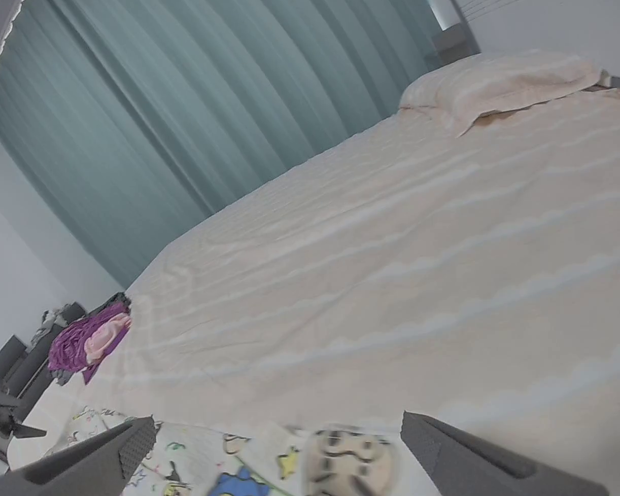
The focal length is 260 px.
(1) is the spot at pixel (214, 175) further away than 0.8 m from cam
Solution: yep
(2) Find the difference in distance from the camera, the spot at pixel (115, 205) versus the spot at pixel (195, 491).
Solution: Roughly 1.67 m farther from the camera.
(3) What depth would a depth sensor at the camera report for the spot at pixel (41, 338)?
Solution: Maybe 1.45 m.
(4) How far apart, point to point, are the spot at pixel (214, 175) and the spot at pixel (486, 426)?
Solution: Estimated: 1.79 m.
